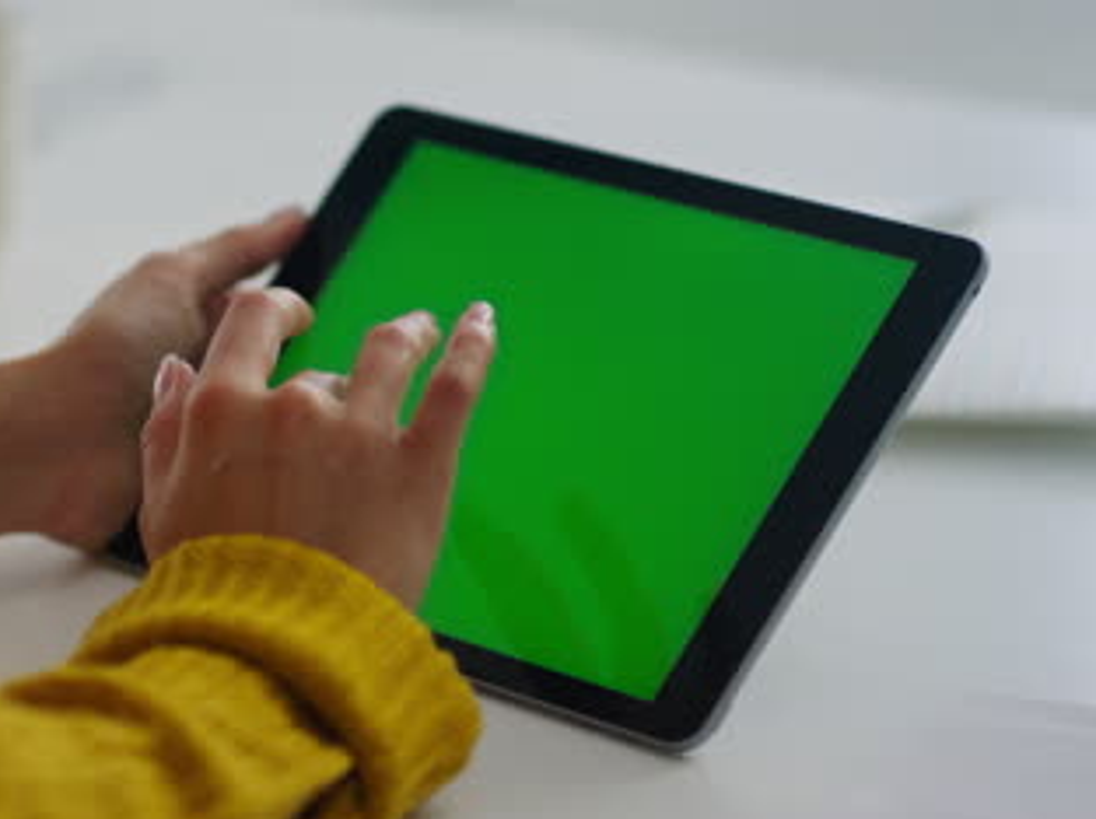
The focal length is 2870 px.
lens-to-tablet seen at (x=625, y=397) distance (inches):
33.9
